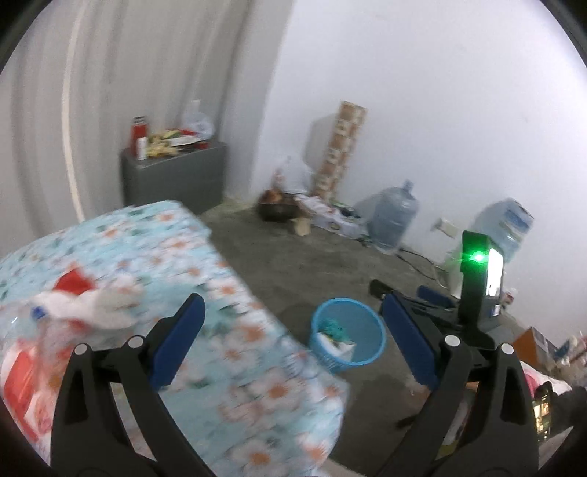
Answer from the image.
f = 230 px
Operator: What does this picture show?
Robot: It shows a room with a flower-patterned cloth over a bed or table, a blue tub and assorted items on a grey floor, and a gripper's two dark fingers at the bottom edge.
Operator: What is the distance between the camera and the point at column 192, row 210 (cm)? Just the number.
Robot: 116.4
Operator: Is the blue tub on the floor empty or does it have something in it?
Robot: The blue tub has some things in it.
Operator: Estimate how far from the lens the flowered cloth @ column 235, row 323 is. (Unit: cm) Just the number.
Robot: 30.6
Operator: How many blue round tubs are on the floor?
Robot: One
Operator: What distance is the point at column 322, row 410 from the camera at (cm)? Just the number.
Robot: 22.6
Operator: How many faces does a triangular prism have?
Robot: Five faces
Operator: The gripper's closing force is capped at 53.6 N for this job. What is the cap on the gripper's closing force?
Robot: 53.6 N
